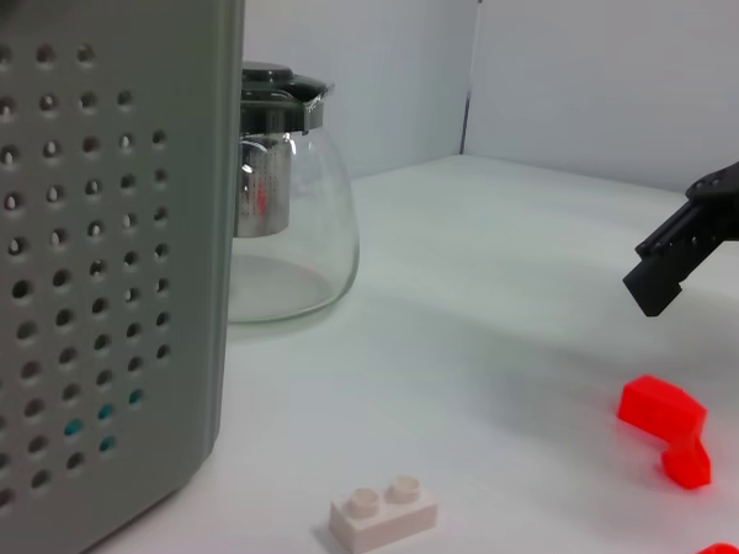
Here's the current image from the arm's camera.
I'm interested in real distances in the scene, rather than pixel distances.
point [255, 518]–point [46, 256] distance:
0.116 metres
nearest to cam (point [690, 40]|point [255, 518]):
point [255, 518]
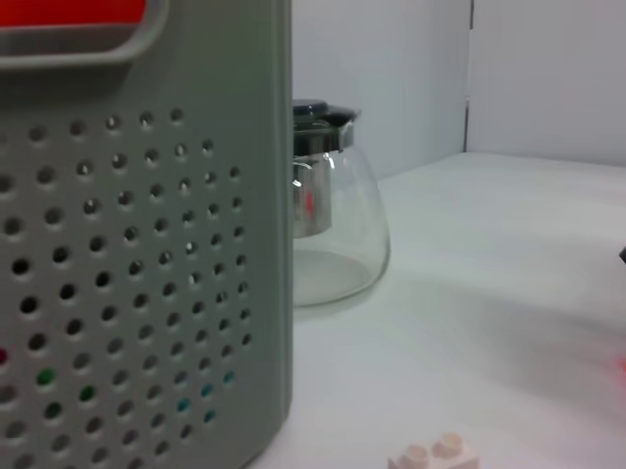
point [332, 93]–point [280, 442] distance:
0.432 metres
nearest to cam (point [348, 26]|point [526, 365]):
point [526, 365]
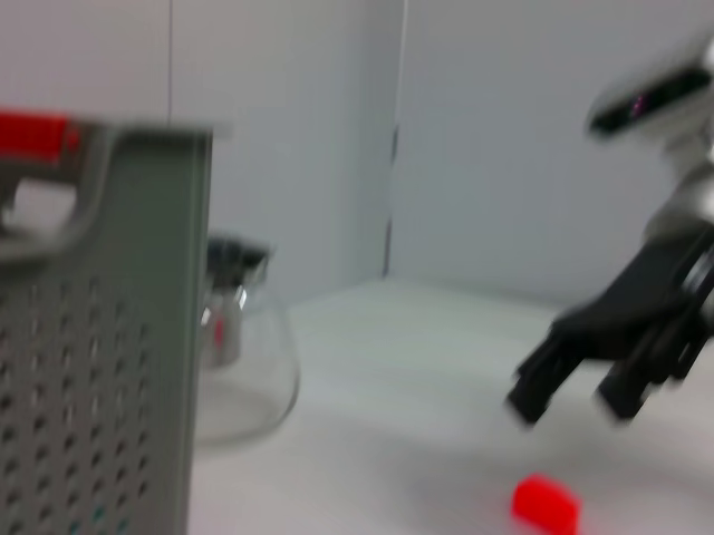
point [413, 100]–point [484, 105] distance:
0.097 metres
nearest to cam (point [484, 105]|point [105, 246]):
point [105, 246]
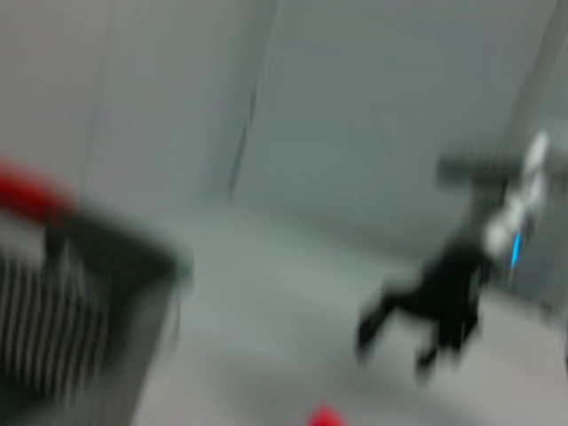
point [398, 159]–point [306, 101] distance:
0.184 metres
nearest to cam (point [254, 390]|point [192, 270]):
point [254, 390]
